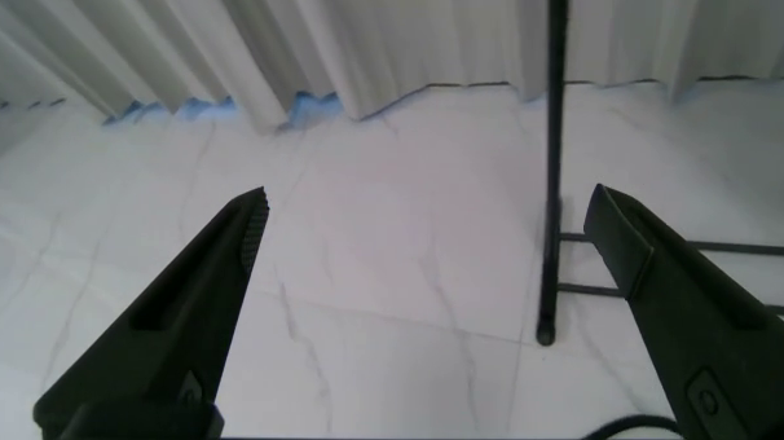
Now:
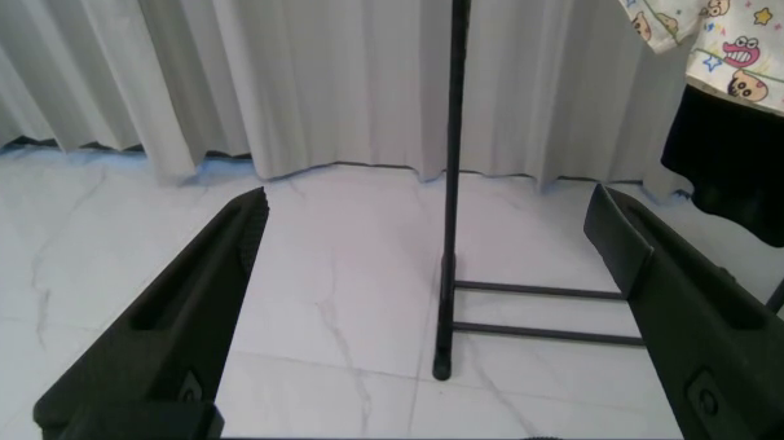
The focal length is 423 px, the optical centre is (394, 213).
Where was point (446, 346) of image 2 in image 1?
[550, 311]
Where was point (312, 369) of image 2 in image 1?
[418, 329]
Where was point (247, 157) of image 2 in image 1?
[335, 96]
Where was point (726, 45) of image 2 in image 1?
out of view
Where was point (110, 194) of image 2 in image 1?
[219, 148]
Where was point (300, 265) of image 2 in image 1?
[399, 217]
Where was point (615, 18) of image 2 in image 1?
out of view
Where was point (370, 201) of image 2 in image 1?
[465, 133]
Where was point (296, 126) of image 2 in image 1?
[379, 56]
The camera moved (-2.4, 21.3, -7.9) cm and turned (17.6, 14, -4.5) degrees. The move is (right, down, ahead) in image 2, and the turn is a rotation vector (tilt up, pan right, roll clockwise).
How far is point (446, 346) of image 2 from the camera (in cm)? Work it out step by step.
Same point in image 1: (550, 311)
Lens distortion: small
Without the rotation = (550, 311) rotated by (-17.6, -14, 4.5) degrees = (438, 462)
Parallax in y = 462 - 346 = 116 px
Pixels from centre = 462 - 213 = 249 px
Depth = (focal length * move down - pixels from centre * move ahead) / parallax = (423 * 21.3 - 249 * (-7.9)) / 116 = (9009.9 - (-1967.1)) / 116 = 10977 / 116 = 94.6 cm
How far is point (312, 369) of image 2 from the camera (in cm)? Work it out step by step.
Same point in image 1: (418, 329)
Lens distortion: small
Without the rotation = (418, 329) rotated by (-17.6, -14, 4.5) degrees = (292, 489)
Parallax in y = 489 - 369 = 120 px
Pixels from centre = 489 - 213 = 276 px
Depth = (focal length * move down - pixels from centre * move ahead) / parallax = (423 * 21.3 - 276 * (-7.9)) / 120 = (9009.9 - (-2180.4)) / 120 = 11190.3 / 120 = 93.3 cm
